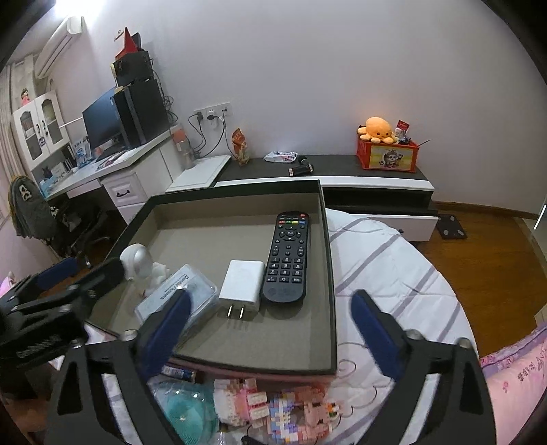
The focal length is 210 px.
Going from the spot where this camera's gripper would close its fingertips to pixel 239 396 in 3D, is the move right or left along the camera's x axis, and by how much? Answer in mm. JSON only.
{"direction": "left", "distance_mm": 24}

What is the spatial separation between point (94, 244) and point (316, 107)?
2.263 meters

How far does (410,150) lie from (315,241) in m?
1.020

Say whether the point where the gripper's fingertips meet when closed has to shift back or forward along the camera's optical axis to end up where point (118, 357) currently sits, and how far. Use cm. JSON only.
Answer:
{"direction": "back", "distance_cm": 7.6}

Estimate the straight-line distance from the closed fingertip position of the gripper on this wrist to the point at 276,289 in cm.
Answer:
7.6

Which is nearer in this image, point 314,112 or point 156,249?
point 156,249

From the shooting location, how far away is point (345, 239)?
263 mm

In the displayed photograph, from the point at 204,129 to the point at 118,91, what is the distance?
626 mm

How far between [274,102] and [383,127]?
61.5cm

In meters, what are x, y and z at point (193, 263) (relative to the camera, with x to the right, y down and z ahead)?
(-0.103, 0.038, 0.271)

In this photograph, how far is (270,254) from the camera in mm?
241

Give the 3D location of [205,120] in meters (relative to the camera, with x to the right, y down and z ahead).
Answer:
(-0.403, -0.719, 1.146)

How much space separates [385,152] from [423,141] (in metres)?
0.428

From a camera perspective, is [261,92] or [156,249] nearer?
[156,249]

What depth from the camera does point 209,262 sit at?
0.268 m

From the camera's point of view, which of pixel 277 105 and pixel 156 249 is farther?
pixel 277 105

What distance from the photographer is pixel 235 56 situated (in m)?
0.852

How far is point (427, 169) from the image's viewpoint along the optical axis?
1.107 m

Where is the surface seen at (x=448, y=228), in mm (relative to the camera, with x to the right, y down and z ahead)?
(1261, -44, 1089)

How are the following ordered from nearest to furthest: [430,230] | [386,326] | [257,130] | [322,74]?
[386,326] < [322,74] < [430,230] < [257,130]

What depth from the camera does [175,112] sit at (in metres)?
1.122

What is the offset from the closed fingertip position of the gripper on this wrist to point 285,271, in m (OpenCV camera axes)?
(0.015, 0.002, 0.088)

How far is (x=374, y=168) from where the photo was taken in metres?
0.997

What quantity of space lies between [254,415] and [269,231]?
0.749ft

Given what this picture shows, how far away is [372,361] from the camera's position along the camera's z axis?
0.148 metres

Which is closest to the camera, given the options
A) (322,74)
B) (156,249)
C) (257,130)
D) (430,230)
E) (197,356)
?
(197,356)

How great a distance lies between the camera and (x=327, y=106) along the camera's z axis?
39.63 inches
